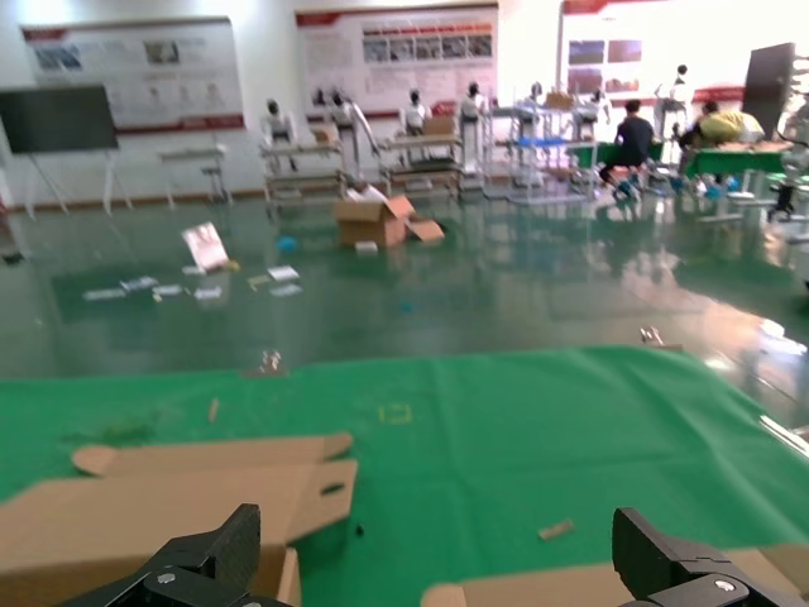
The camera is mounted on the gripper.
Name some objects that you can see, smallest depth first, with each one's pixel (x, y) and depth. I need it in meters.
- open brown cardboard box: [61, 540], 0.394 m
- small brown cardboard scrap: [547, 534], 0.425 m
- open brown cardboard box: [387, 223], 4.233 m
- black display board: [770, 68], 5.284 m
- black display board: [66, 119], 6.209 m
- white humanoid robot: [585, 114], 6.283 m
- white wall poster: [181, 75], 6.302 m
- white humanoid robot: [671, 110], 6.331 m
- white wall poster: [374, 57], 6.561 m
- metal rolling cart: [417, 168], 6.585 m
- white humanoid robot: [473, 105], 6.612 m
- metal rolling cart: [325, 185], 6.616 m
- white humanoid robot: [412, 118], 6.625 m
- metal rolling cart: [541, 180], 6.659 m
- white humanoid robot: [277, 127], 6.674 m
- white humanoid robot: [344, 113], 6.701 m

